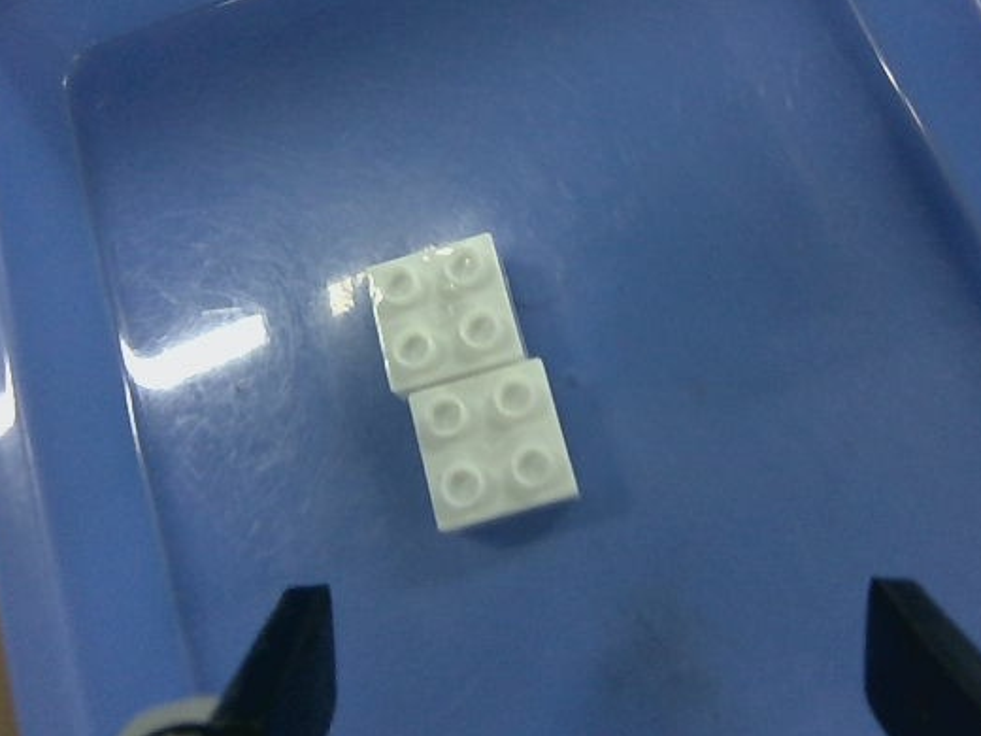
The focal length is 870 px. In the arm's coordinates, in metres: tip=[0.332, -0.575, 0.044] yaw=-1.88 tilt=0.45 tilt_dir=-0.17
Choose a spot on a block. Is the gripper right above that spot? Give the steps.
Block: at (491, 438)
Going straight down, the gripper lands at: (597, 608)
Error right in the picture ≈ -0.022 m
Error up in the picture ≈ 0.036 m
Picture right, in the arm's axes = (cos(yaw), sin(yaw)) = (cos(-1.88), sin(-1.88)) = (-0.304, -0.953)
Picture up, in the arm's axes = (-sin(yaw), cos(yaw)) = (0.953, -0.304)
Move = error right × picture right + error up × picture up = -0.022 × (-0.304, -0.953) + 0.036 × (0.953, -0.304) = (0.041, 0.010) m
New position = tip + move = (0.332, -0.575) + (0.041, 0.010) = (0.373, -0.565) m
Distance to move = √(0.041² + 0.010²) = 0.042 m
Lined up (within 0.02 m)? 0.042 ≥ 0.02, so no
